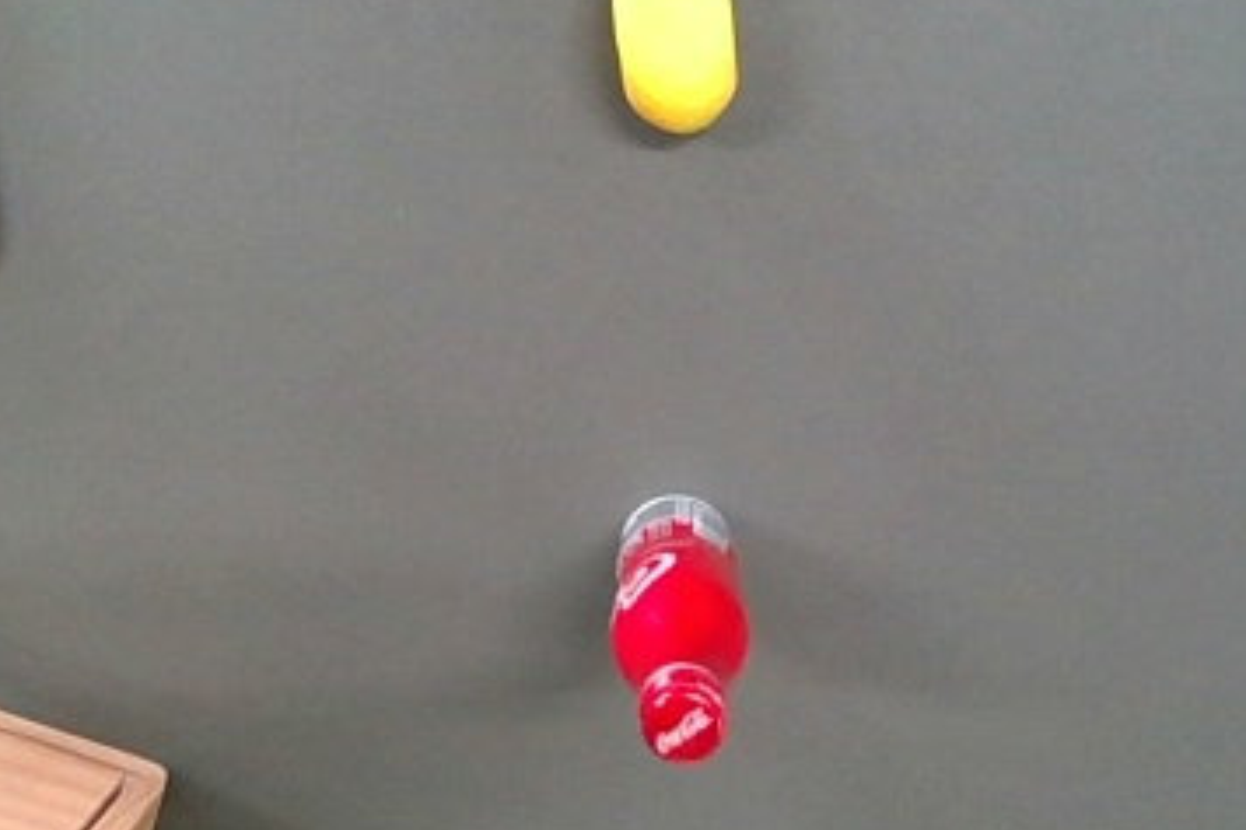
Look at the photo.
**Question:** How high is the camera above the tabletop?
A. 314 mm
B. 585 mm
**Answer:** B.

